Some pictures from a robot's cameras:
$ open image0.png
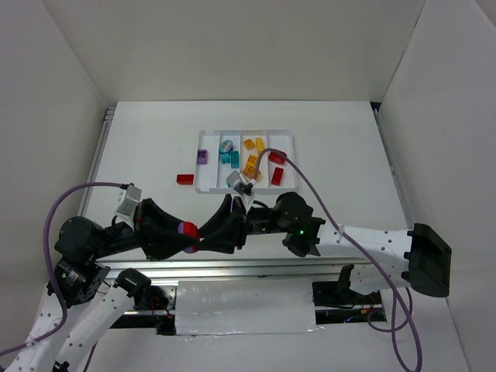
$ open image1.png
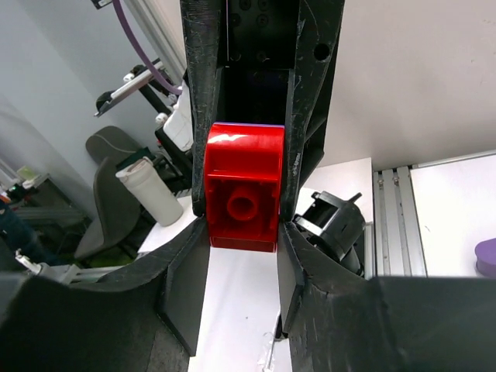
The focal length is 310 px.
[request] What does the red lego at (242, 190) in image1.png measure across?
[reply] About 31 mm
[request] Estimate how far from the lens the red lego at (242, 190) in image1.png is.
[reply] About 128 mm
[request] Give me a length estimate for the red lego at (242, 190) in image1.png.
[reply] About 58 mm
